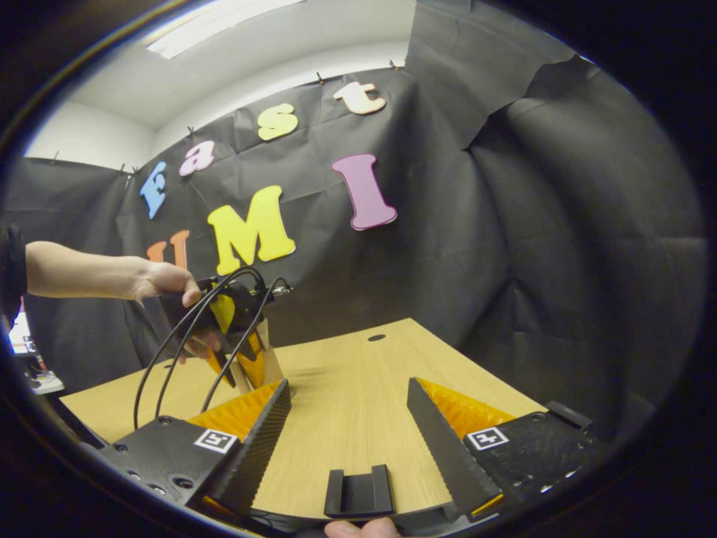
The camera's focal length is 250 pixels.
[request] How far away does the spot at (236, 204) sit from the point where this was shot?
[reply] I'd say 85.8 cm.
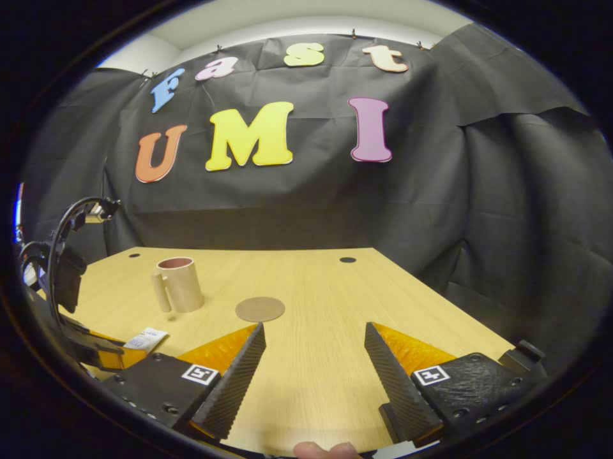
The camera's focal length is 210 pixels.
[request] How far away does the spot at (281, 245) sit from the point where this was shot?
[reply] I'd say 75.6 cm.
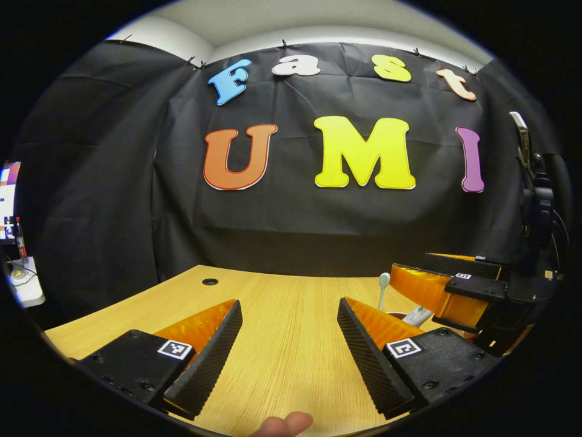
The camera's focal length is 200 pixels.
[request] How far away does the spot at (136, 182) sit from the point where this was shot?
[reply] I'd say 53.0 cm.
